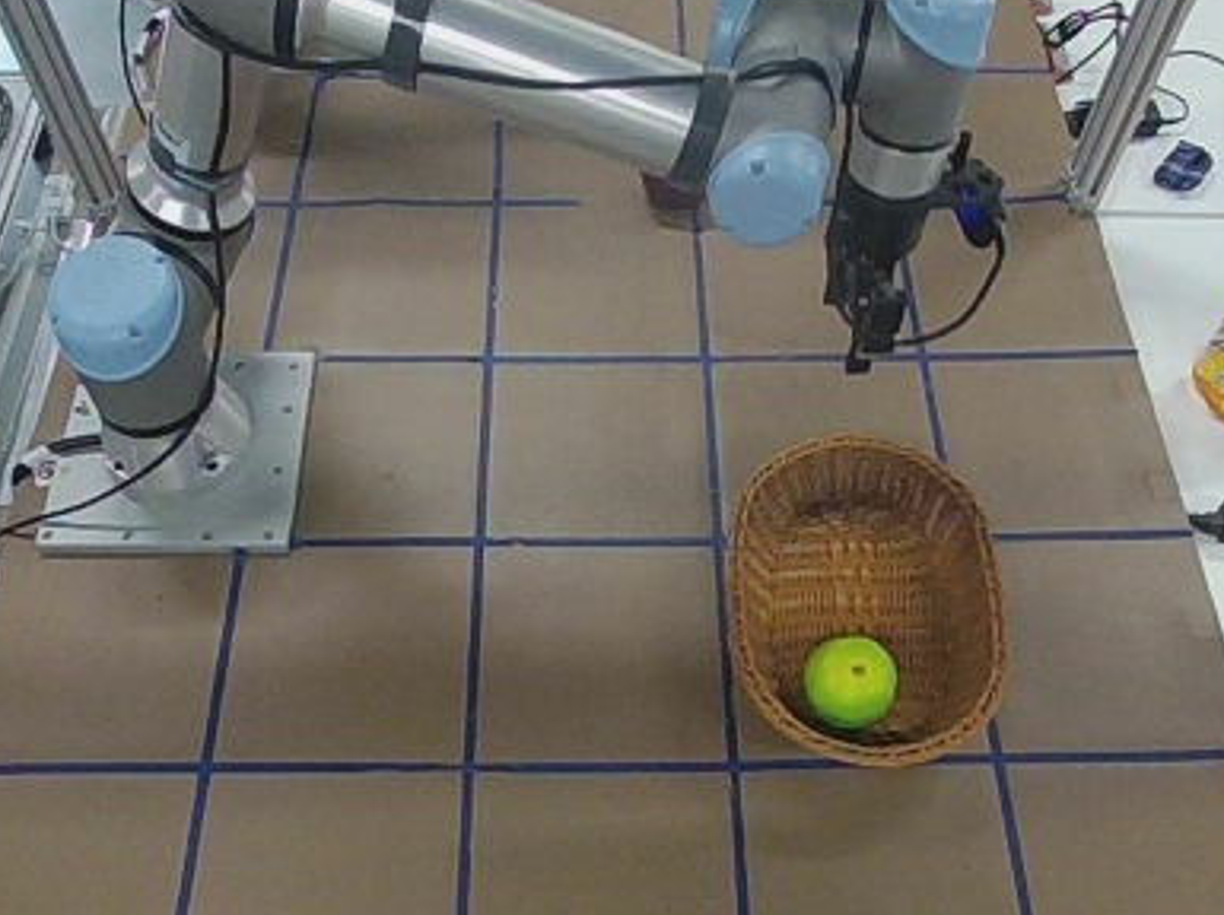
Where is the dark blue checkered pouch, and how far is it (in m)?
(1184, 166), 1.528 m
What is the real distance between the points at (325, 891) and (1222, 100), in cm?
157.4
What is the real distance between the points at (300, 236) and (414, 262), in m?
0.14
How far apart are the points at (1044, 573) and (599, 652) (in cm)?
44.7
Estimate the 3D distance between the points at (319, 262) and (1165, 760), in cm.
104.1
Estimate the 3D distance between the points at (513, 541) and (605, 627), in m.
0.14
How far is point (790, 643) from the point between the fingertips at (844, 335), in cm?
28.8
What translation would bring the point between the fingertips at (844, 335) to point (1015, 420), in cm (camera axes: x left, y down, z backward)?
-22.3, 5.1, -18.2
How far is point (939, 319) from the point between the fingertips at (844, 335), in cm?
30.4
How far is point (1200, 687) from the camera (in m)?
1.09
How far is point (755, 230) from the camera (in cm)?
79.0
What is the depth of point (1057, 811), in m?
1.03
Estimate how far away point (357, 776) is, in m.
1.06
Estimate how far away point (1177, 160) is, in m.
1.54
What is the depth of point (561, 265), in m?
1.37
